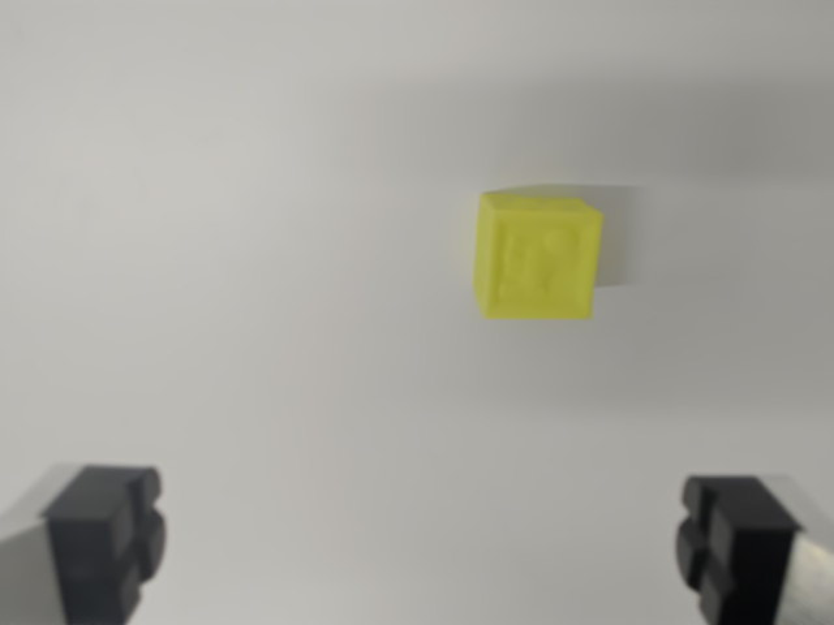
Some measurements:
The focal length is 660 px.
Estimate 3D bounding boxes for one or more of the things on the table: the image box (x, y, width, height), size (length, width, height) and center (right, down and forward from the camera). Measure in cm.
- yellow cube: [474, 193, 129, 126]; [5.8, 5.7, 5.1]; [6.0, -3.2, 34.6] cm

